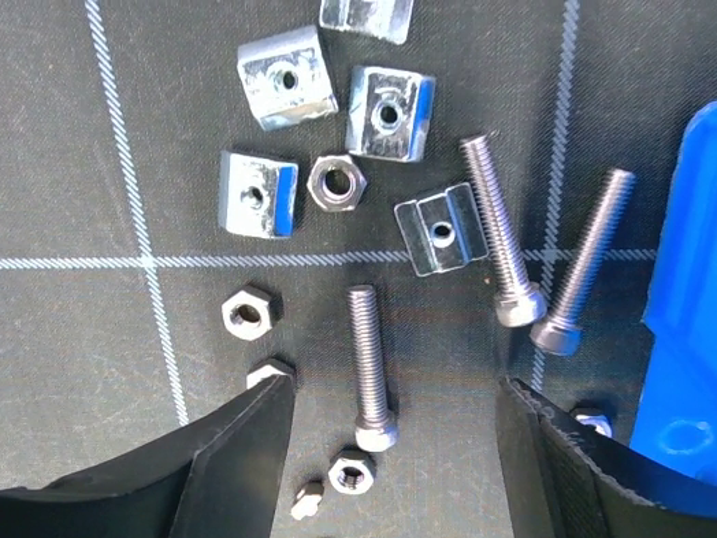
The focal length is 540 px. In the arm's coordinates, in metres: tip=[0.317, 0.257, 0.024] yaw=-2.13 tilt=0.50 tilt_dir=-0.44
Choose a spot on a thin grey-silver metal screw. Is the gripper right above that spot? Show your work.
Thin grey-silver metal screw: at (376, 423)
Where the gripper would land: (394, 377)
Offset right in the picture ≈ -0.005 m
Offset up in the picture ≈ -0.013 m
Picture right, in the arm's axes = (cos(yaw), sin(yaw)) = (cos(-2.13), sin(-2.13)) = (-0.531, -0.848)
Picture up, in the arm's axes = (-sin(yaw), cos(yaw)) = (0.848, -0.531)
Move = offset right × picture right + offset up × picture up = -0.005 × (-0.531, -0.848) + (-0.013) × (0.848, -0.531) = (-0.008, 0.011) m
Target = tip + move = (0.317, 0.257) + (-0.008, 0.011) = (0.309, 0.268) m
Length of the move = √((-0.008)² + 0.011²) = 0.014 m
Lined up (within 0.02 m)? 0.014 < 0.02, so yes
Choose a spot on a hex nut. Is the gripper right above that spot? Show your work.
Hex nut: at (337, 181)
Where the gripper would land: (394, 377)
Offset right in the picture ≈ -0.014 m
Offset up in the picture ≈ 0.057 m
Picture right, in the arm's axes = (cos(yaw), sin(yaw)) = (cos(-2.13), sin(-2.13)) = (-0.531, -0.848)
Picture up, in the arm's axes = (-sin(yaw), cos(yaw)) = (0.848, -0.531)
Move = offset right × picture right + offset up × picture up = -0.014 × (-0.531, -0.848) + 0.057 × (0.848, -0.531) = (0.056, -0.018) m
Target = tip + move = (0.317, 0.257) + (0.056, -0.018) = (0.373, 0.239) m
Length of the move = √(0.056² + (-0.018)²) = 0.059 m
Lined up (within 0.02 m)? 0.059 ≥ 0.02, so no
